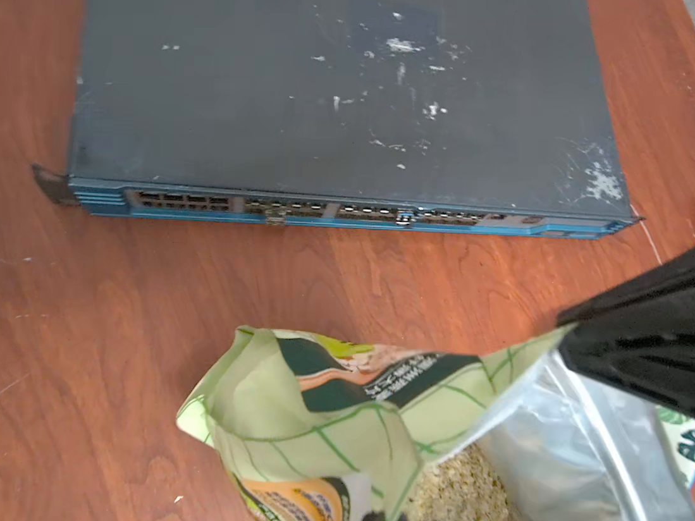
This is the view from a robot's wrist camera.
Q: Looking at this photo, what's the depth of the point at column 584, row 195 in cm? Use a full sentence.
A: The point at column 584, row 195 has a depth from the camera of 36.0 cm.
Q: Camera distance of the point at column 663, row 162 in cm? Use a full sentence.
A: Measured from the camera, the point at column 663, row 162 is 47.0 cm away.
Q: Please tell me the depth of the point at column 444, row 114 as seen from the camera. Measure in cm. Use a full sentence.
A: As far as I can tell, the point at column 444, row 114 is 34.9 cm from the camera.
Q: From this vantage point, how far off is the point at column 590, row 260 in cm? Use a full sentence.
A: From where the picture was taken, the point at column 590, row 260 is about 39.9 cm away.
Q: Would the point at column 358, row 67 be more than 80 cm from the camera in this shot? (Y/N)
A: N.
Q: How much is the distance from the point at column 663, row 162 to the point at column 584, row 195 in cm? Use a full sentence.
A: distance from the point at column 663, row 162 to the point at column 584, row 195 is roughly 20.2 cm
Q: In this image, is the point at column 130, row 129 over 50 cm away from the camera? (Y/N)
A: N.
